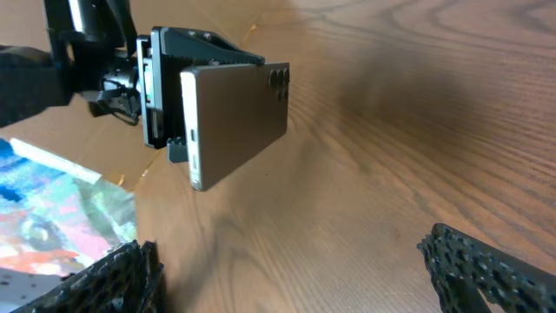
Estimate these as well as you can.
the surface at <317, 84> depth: 50.6 cm
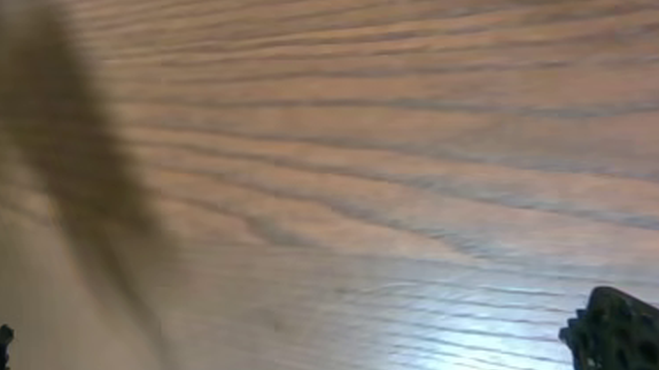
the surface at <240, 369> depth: 27.5 cm
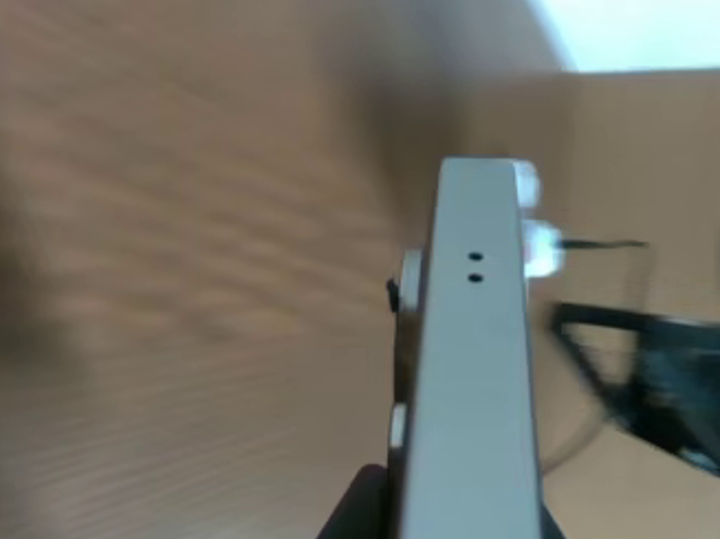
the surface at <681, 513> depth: 93.3 cm
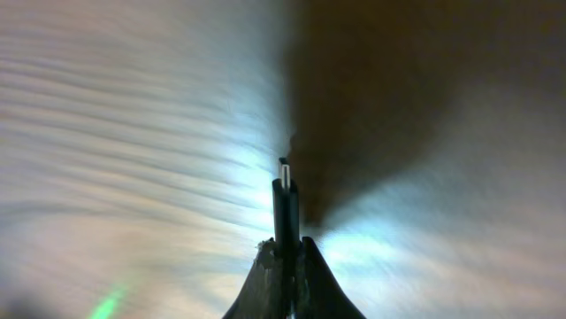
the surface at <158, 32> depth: 7.3 cm
